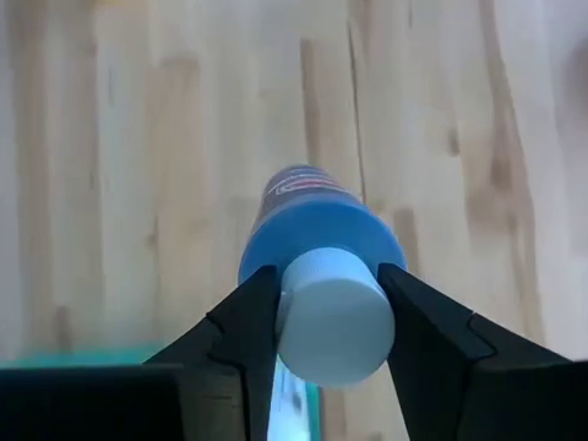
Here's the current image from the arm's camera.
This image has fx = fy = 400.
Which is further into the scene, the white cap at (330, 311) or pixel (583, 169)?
pixel (583, 169)
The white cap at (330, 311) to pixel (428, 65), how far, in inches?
My estimate is 12.6 inches.
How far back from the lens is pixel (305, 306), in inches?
3.4 inches, roughly.
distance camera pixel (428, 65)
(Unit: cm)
I'd estimate 34.6 centimeters.
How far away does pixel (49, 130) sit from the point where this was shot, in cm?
Roughly 34.2 centimeters.
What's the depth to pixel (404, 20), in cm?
About 34.8 centimeters.
